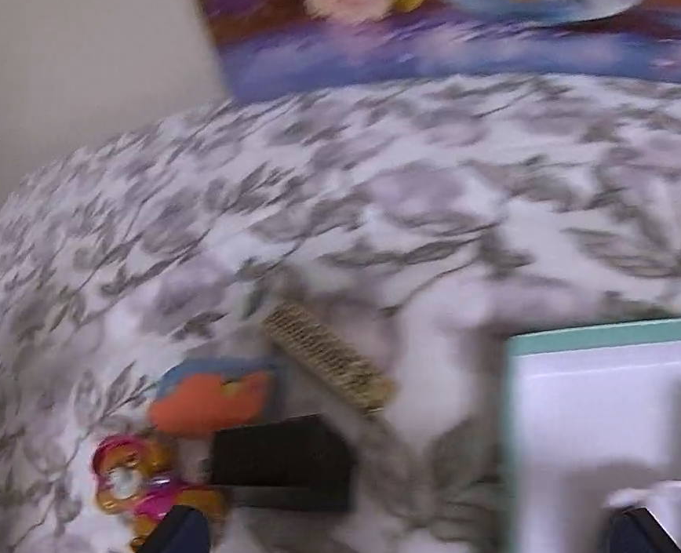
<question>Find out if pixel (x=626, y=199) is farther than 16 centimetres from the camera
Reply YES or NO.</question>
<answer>YES</answer>
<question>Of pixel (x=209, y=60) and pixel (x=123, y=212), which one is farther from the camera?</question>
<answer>Pixel (x=209, y=60)</answer>
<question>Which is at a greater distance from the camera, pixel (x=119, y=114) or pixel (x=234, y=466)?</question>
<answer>Pixel (x=119, y=114)</answer>
